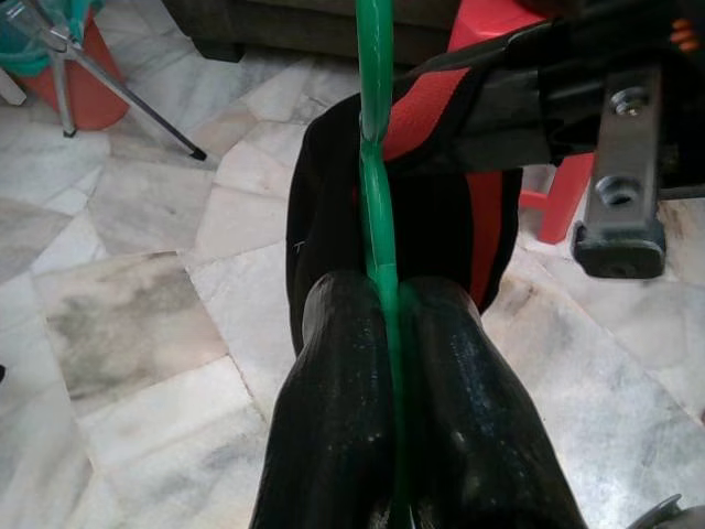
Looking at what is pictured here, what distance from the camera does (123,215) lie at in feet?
3.242

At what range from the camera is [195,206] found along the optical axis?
0.986m

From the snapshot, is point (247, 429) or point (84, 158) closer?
point (247, 429)

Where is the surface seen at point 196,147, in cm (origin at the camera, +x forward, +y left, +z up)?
(102.2, 36.7, 27.1)

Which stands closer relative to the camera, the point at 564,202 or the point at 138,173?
the point at 564,202

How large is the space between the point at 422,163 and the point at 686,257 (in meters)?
1.018

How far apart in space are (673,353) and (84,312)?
44.71 inches

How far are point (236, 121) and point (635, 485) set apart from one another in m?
1.089

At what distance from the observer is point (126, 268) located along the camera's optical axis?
0.928 meters

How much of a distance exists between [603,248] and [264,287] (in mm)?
835

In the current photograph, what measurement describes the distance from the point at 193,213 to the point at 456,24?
0.651 m

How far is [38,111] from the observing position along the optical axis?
115.0 centimetres

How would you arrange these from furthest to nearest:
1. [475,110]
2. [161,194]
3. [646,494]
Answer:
1. [161,194]
2. [646,494]
3. [475,110]

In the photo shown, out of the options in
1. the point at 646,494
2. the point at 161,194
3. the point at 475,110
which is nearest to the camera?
the point at 475,110

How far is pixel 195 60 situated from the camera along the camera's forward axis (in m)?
1.194

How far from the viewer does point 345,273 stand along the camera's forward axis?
0.091m

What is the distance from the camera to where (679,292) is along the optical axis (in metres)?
0.869

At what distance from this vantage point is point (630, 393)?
0.777 metres

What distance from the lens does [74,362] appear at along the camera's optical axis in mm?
847

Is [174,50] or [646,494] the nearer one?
[646,494]

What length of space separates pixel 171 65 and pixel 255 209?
0.548m

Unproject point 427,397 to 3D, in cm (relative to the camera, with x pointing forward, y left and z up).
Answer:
(6.2, -1.0, -1.9)

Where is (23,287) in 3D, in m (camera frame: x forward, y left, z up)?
(0.923, 0.695, -0.047)
